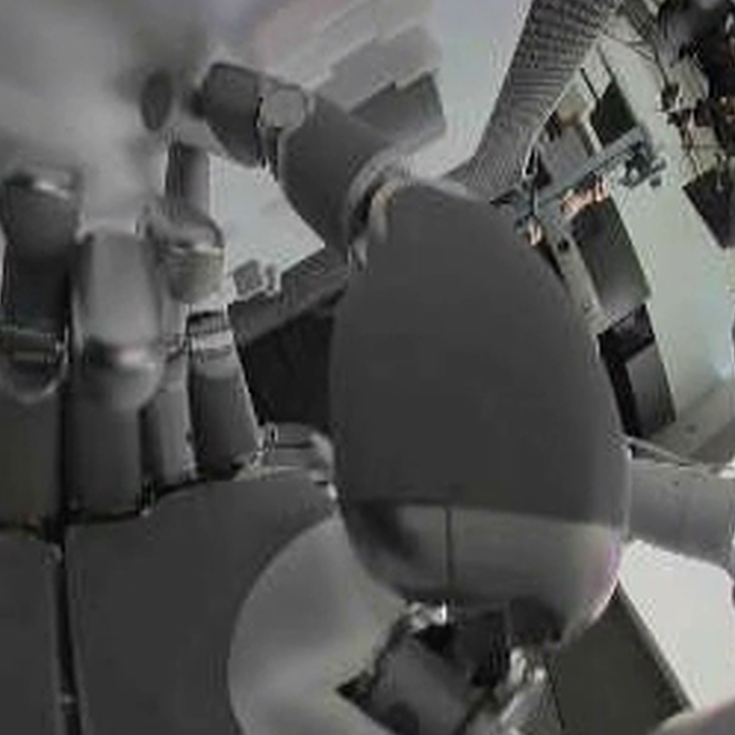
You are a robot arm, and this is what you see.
depth to pixel (612, 95): 1139 millimetres.
pixel (399, 95) distance from lens: 122 millimetres.
estimated 3D distance, pixel (152, 28) to pixel (92, 211): 78 millimetres.
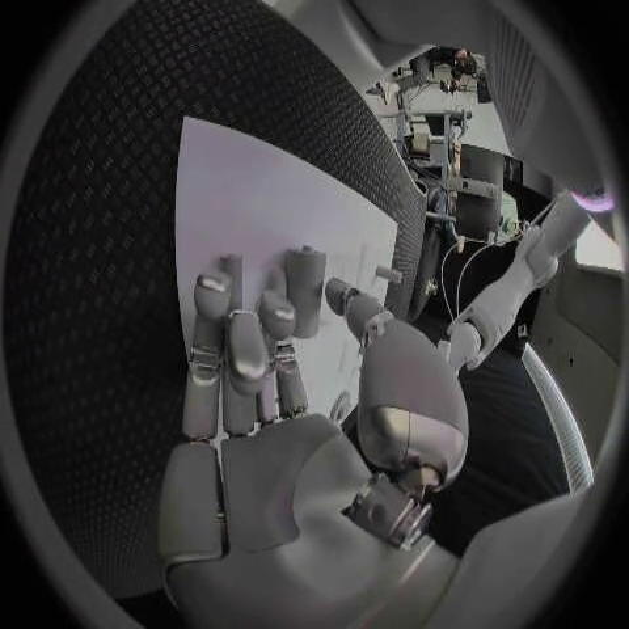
depth to pixel (316, 150): 140 millimetres.
pixel (281, 202) distance from lens: 129 millimetres.
estimated 3D distance, pixel (395, 258) to pixel (245, 201): 355 millimetres.
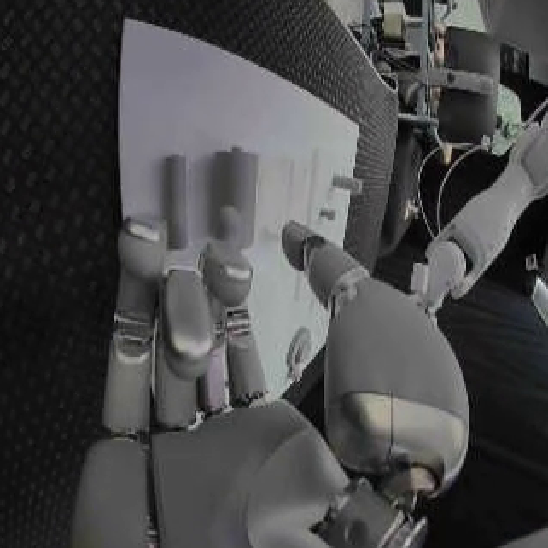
depth to pixel (400, 185): 1188 millimetres.
pixel (87, 391) distance from lens: 128 millimetres.
estimated 3D distance, pixel (386, 101) to pixel (87, 391): 685 millimetres.
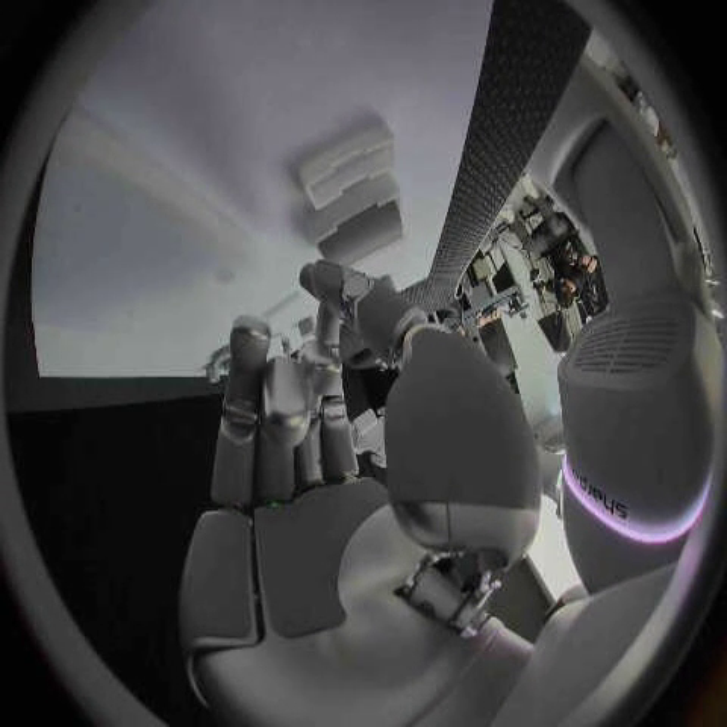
depth to pixel (530, 247): 1497 millimetres.
pixel (538, 424) distance from lens: 2843 millimetres.
estimated 3D distance, pixel (224, 264) to pixel (224, 196): 51 millimetres.
